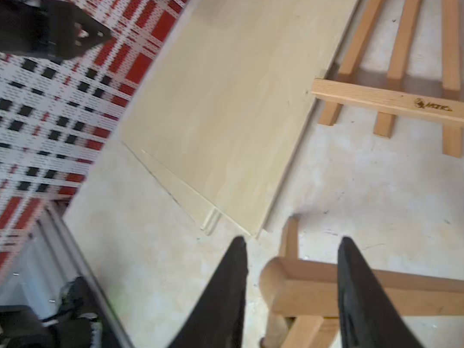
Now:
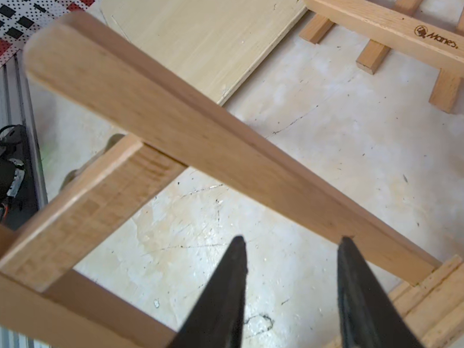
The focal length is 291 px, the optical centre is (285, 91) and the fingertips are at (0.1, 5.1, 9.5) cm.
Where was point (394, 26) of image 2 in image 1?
[397, 103]
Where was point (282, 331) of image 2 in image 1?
out of view
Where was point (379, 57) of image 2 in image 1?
[390, 124]
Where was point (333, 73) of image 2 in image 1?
[356, 146]
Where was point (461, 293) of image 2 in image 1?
out of view
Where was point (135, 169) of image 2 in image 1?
[318, 339]
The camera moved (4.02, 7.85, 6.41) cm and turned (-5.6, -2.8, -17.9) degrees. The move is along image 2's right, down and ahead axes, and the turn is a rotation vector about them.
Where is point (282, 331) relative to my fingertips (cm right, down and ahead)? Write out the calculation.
Same point in image 1: out of view, so can't triangulate
Depth by eye ≈ 24.4 cm
Right of the camera ≈ -0.3 cm
Down from the camera ≈ 18.9 cm
Offset = (right, down, depth) - fingertips = (-0.3, 18.9, 24.4) - (0.1, 5.1, 9.5) = (-0.4, 13.8, 14.9) cm
Between the fingers? no
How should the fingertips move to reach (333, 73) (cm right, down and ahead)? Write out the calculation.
Same point in image 1: (356, 146)
Lens distortion: small, but non-square pixels can throw off triangulation
Depth by eye ≈ 32.5 cm
Right of the camera = (x - centre x) · depth / focal length = (333 - 285) · 32.5 / 291 = 5.4 cm
Down from the camera = (y - centre y) · depth / focal length = (73 - 91) · 32.5 / 291 = -2.0 cm
Offset = (right, down, depth) - fingertips = (5.4, -2.0, 32.5) - (0.1, 5.1, 9.5) = (5.3, -7.1, 23.0) cm
Between the fingers? no
